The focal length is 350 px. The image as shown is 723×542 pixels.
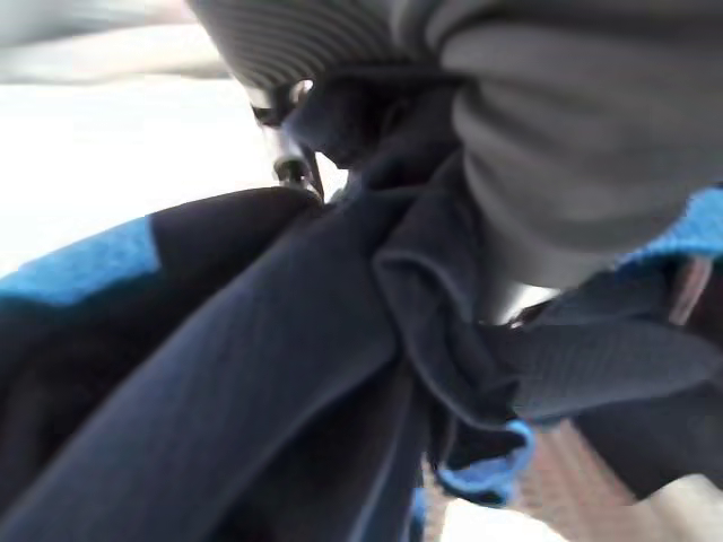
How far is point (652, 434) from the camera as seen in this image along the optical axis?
0.15 meters

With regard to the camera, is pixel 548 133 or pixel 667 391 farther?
pixel 667 391

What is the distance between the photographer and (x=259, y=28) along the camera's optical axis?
2.58 inches

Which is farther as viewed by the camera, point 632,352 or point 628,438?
point 628,438

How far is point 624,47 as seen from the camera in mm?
36

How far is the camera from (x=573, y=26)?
1.45 inches

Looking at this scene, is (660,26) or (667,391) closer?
(660,26)

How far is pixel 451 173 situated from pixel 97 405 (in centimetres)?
7.9

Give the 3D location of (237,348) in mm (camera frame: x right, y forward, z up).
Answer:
(-20, 55, -9)

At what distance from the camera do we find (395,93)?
85 mm

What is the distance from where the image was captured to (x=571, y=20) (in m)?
0.04

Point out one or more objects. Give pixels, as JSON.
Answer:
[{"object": "navy cloth", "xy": [227, 372]}]

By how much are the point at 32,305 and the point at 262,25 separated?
0.219 ft

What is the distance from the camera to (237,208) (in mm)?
77

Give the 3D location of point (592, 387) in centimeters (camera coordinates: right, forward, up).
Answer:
(5.2, 8.2, -2.2)

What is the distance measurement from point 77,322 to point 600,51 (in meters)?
0.09

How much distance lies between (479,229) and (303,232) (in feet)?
0.12

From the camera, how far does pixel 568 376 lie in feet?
0.27
